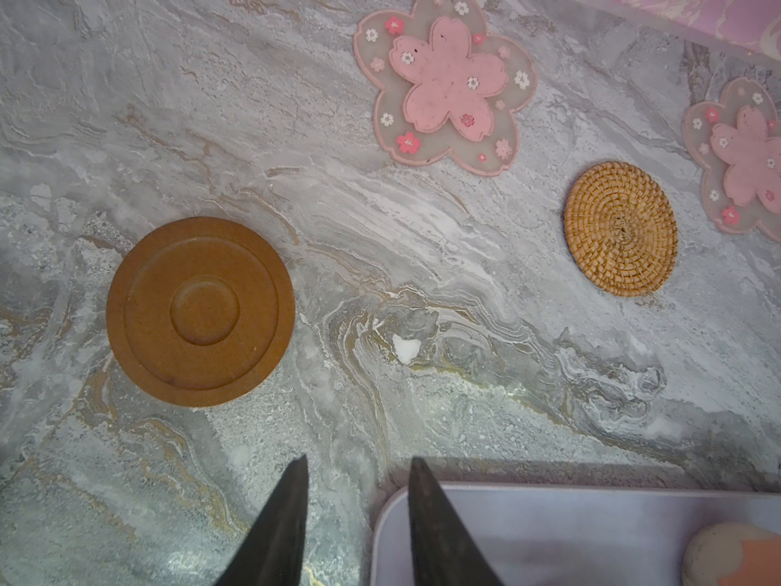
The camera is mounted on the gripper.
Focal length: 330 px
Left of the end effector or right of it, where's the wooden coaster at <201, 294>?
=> left
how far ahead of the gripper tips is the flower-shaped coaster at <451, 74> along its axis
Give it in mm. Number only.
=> 247
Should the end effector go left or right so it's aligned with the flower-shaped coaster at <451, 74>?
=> right
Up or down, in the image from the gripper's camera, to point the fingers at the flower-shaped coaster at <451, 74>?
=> up
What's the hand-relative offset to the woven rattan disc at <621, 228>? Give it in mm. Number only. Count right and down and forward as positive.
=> [218, -6, 202]
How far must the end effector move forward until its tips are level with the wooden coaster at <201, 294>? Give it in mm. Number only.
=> 122
